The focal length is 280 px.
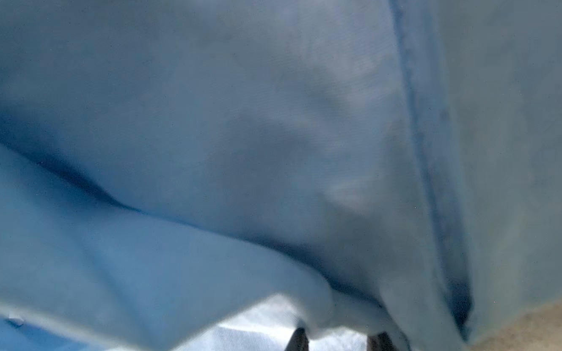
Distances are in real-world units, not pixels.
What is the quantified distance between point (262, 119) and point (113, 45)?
0.038 meters

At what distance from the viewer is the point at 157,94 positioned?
74mm

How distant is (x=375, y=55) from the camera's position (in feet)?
0.166

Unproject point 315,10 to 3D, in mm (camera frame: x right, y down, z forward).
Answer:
(7, -28, 51)

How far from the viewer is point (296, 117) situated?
0.203 ft

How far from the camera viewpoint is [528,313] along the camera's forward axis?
59mm

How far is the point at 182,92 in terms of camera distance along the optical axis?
71mm

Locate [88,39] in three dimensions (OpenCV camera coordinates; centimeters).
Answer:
(-4.3, -2.9, 7.7)

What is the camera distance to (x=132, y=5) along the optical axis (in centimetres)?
6.7

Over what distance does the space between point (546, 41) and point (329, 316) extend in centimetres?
8.1

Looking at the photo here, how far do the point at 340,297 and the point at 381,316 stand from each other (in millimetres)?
13

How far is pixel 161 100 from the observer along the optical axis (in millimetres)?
74

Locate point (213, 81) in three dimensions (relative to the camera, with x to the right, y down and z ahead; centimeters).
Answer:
(-1.4, -1.9, 6.6)

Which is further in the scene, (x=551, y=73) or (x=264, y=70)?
(x=264, y=70)

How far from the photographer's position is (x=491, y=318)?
63 mm

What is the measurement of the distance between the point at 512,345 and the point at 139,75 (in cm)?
11.4

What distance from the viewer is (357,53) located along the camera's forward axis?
5.2 cm

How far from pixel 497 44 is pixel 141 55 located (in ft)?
0.237
